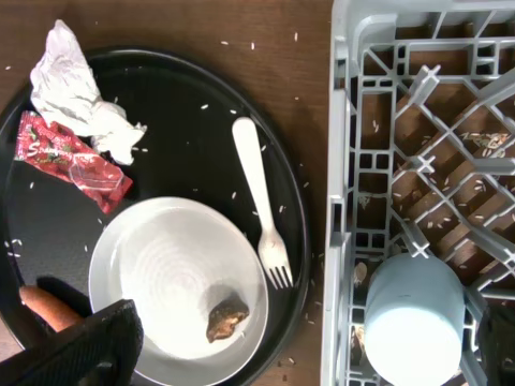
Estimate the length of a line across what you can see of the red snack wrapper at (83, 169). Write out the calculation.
Real size ≈ 12.8 cm
Edge pixels: (18, 130), (124, 193)
Apparent size = √((124 - 18)² + (193 - 130)²) = 123 px
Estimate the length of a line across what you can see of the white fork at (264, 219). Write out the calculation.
Real size ≈ 15.9 cm
Edge pixels: (239, 118), (281, 287)
Apparent size = √((281 - 239)² + (287 - 118)²) = 174 px
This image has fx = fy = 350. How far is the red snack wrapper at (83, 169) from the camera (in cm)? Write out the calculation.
Depth = focal length × real size / apparent size = 350 × 12.8 / 123 = 36.4 cm
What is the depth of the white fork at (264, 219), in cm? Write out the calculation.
Depth = focal length × real size / apparent size = 350 × 15.9 / 174 = 32.0 cm
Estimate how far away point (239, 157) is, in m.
0.324
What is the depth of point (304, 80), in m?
0.312
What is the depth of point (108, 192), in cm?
34.6
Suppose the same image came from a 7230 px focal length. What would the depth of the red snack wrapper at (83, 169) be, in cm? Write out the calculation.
Depth = focal length × real size / apparent size = 7230 × 12.8 / 123 = 752.4 cm
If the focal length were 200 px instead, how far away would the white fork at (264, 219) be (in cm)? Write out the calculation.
Depth = focal length × real size / apparent size = 200 × 15.9 / 174 = 18.3 cm
